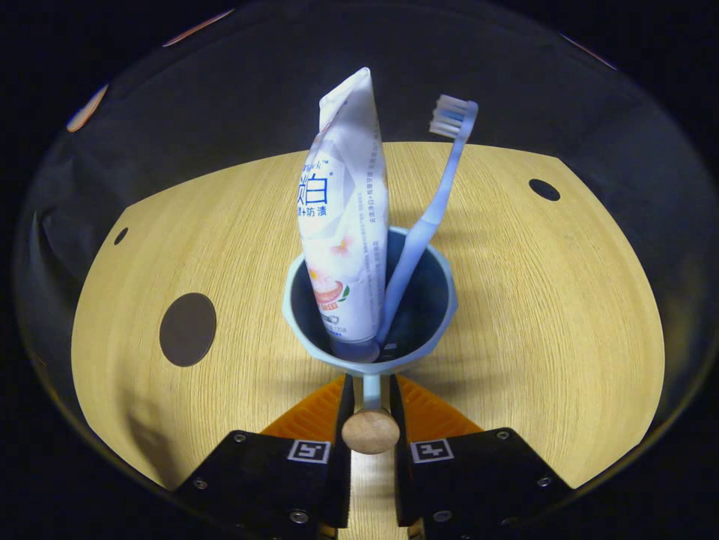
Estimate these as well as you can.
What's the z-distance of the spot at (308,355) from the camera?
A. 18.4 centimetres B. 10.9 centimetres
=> A
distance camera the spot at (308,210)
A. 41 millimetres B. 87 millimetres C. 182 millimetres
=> B
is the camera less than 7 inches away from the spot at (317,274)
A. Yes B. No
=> A
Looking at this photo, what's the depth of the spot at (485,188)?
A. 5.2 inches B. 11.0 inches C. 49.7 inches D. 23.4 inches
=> B
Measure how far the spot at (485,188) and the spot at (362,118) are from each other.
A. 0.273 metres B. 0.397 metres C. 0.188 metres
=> A
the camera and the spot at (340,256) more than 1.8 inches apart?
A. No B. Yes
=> B
